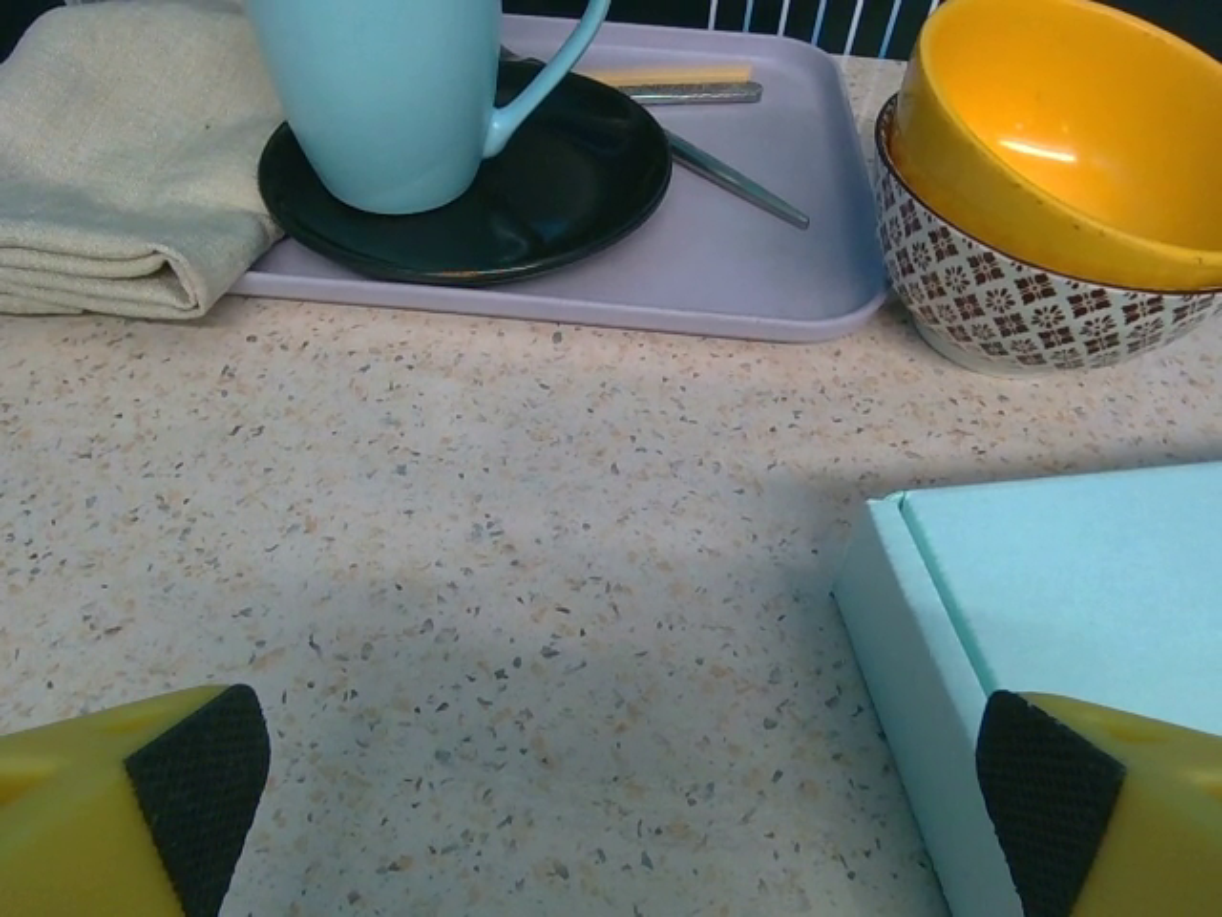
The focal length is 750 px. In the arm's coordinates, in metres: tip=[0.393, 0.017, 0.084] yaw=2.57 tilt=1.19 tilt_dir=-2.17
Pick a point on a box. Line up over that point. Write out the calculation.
Box: at (1075, 587)
Where the gripper would land: (600, 866)
Offset right in the image ≈ 0.090 m
Offset up in the image ≈ 0.041 m
Image right, in the arm's axes = (cos(yaw), sin(yaw)) = (cos(2.57), sin(2.57)) = (-0.841, 0.541)
Image up, in the arm's axes = (-sin(yaw), cos(yaw)) = (-0.541, -0.841)
Move = offset right × image right + offset up × image up = 0.090 × (-0.841, 0.541) + 0.041 × (-0.541, -0.841) = (-0.098, 0.014) m
Goal = tip + move = (0.393, 0.017) + (-0.098, 0.014) = (0.295, 0.031) m
Length of the move = √((-0.098)² + 0.014²) = 0.099 m
Lined up before the move (within 0.02 m)? 0.099 ≥ 0.02, so no
